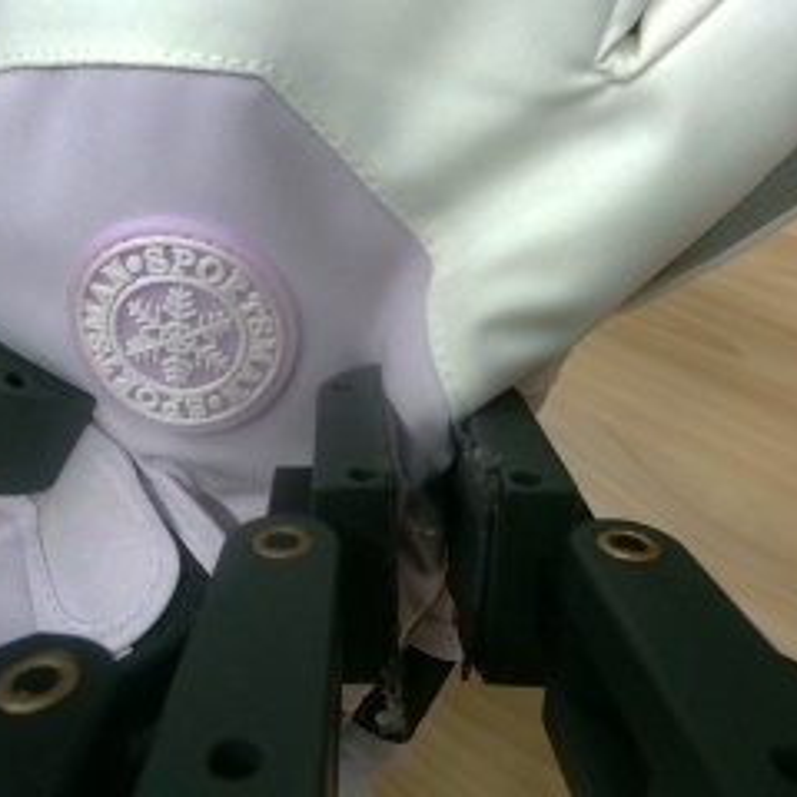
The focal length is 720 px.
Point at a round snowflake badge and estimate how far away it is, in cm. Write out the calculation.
Location: (184, 333)
Edges: (102, 252), (257, 407)
Apparent size = sqrt((257 - 102)^2 + (407 - 252)^2) = 219 px
Actual size ≈ 2.9 cm
Depth = focal length * actual size / apparent size = 720 * 2.9 / 219 = 9.5 cm
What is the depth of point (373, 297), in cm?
9.5
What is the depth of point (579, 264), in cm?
8.6
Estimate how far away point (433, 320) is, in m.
0.094
